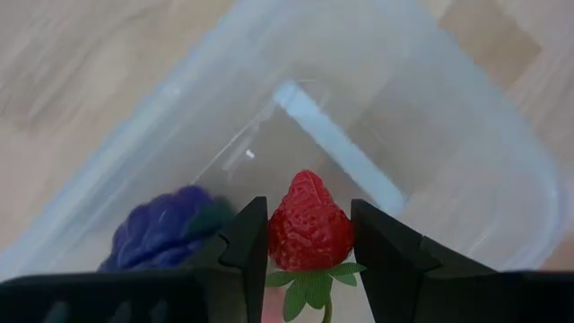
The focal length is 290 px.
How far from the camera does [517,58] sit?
140 millimetres

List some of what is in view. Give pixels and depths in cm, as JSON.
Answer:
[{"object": "purple fruit", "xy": [166, 235], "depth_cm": 9.2}, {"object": "leafy cap", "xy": [309, 286], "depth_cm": 9.5}, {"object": "small red strawberry", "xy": [309, 232], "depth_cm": 9.3}]

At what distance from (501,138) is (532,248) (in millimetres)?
60

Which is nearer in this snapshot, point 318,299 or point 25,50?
point 318,299

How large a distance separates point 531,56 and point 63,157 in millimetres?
228

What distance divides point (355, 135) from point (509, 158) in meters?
0.080

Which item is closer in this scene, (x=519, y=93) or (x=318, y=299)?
(x=318, y=299)

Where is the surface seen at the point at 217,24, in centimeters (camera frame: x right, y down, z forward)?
(-3.3, -6.3, 13.1)

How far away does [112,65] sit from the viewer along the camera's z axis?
130mm

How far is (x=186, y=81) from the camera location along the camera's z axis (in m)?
0.132

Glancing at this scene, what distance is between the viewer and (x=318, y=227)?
0.309 ft

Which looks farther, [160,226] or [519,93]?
[519,93]

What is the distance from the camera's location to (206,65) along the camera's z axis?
13.2 centimetres

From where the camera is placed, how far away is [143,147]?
0.134 m

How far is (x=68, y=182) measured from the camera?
0.439ft

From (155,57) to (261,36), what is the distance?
0.161 ft

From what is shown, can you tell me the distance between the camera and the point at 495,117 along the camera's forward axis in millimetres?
141

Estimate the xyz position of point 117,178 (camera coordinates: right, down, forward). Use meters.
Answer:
(-0.080, 0.007, 0.135)
